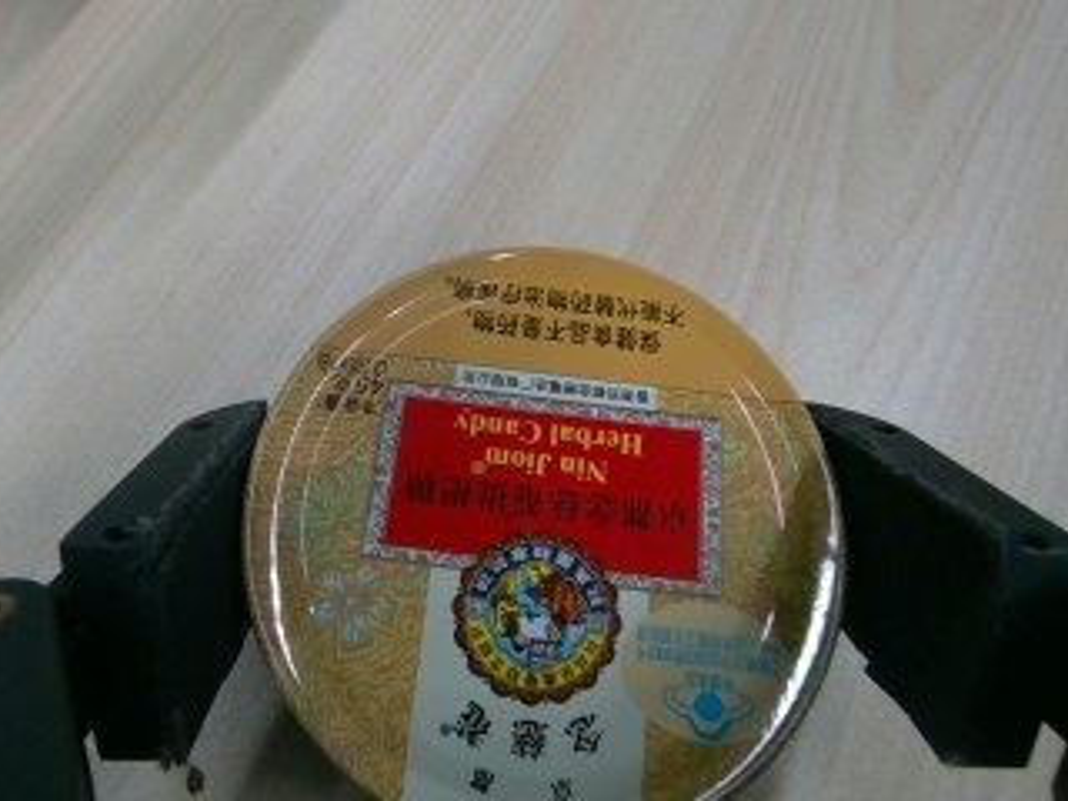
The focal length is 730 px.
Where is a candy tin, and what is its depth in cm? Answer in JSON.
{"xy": [542, 522], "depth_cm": 7.5}
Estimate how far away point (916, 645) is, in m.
0.074
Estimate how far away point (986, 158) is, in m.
0.138
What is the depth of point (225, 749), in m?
0.099
